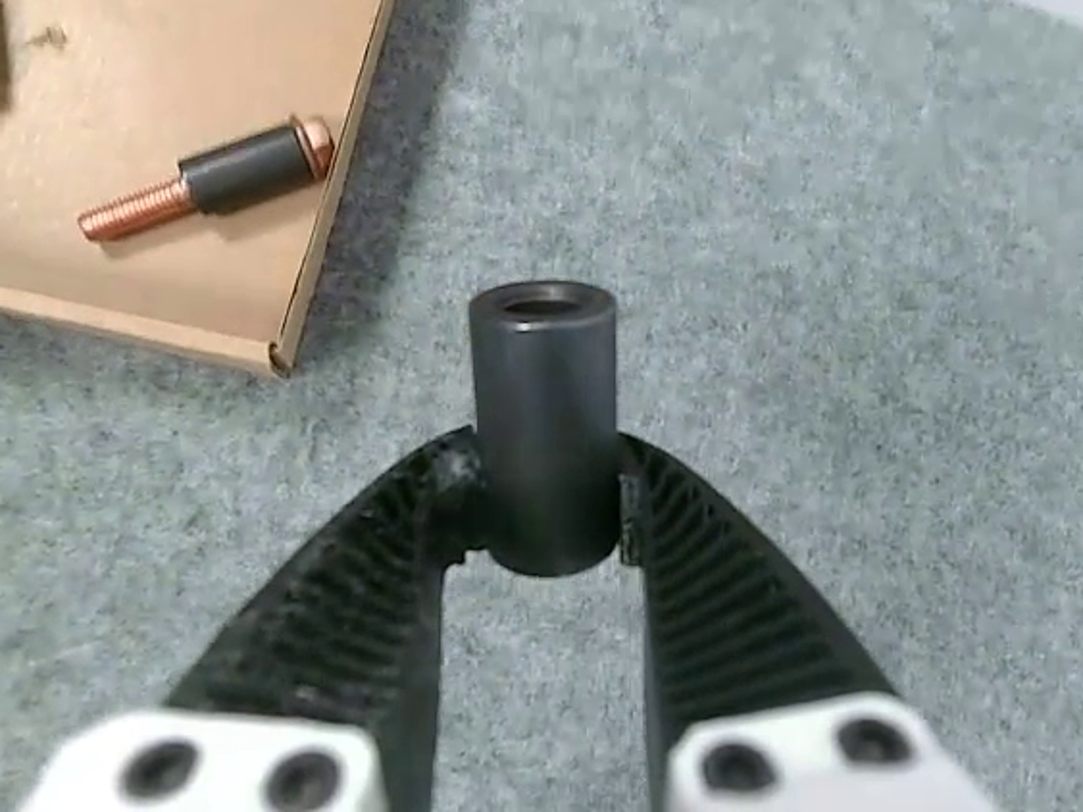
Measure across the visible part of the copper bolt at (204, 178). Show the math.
Physical span ≈ 1.7 cm
Edges: (196, 156), (217, 212)
Span in the image = √((217 − 196)² + (212 − 156)²) = 60 px
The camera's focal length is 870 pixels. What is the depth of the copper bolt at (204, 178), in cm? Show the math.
Distance = focal length × physical span / span in the image = 870 × 1.7 / 60 = 24.6 cm
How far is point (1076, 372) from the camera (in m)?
0.32
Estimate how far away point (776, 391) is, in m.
0.30
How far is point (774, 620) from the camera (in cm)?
9.5
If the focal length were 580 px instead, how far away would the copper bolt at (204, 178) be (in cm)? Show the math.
Distance = focal length × physical span / span in the image = 580 × 1.7 / 60 = 16.4 cm
